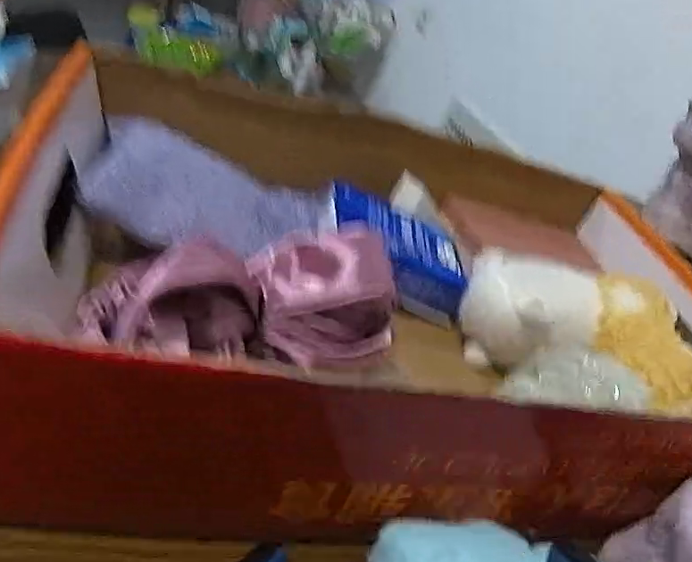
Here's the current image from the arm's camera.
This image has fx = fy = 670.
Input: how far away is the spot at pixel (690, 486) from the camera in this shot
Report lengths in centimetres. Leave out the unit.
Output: 19.3
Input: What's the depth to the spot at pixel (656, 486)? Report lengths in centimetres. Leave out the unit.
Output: 21.4
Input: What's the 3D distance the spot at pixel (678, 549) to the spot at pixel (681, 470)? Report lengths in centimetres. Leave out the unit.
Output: 3.7
